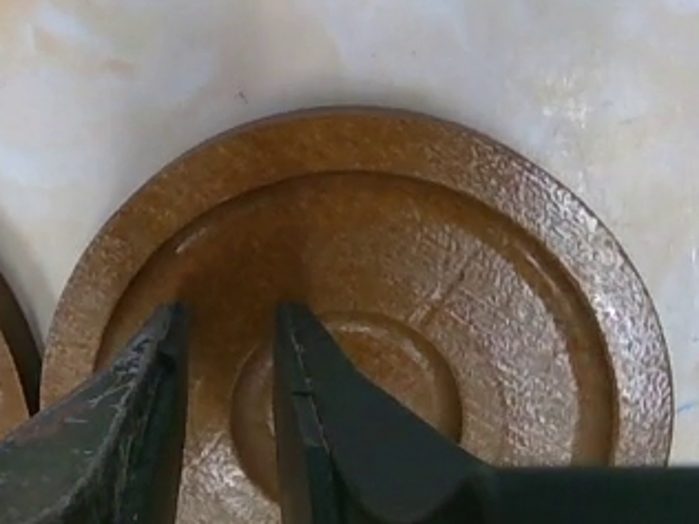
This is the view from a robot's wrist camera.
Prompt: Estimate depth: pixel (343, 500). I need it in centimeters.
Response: around 6.9 centimeters

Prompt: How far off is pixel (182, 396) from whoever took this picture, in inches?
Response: around 5.5 inches

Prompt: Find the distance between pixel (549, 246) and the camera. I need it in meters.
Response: around 0.153 meters

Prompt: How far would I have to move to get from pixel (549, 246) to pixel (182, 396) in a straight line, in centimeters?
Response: around 6.7 centimeters

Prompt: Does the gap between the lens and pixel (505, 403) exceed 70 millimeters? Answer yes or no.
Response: yes

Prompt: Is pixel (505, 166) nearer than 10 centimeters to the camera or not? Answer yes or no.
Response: no

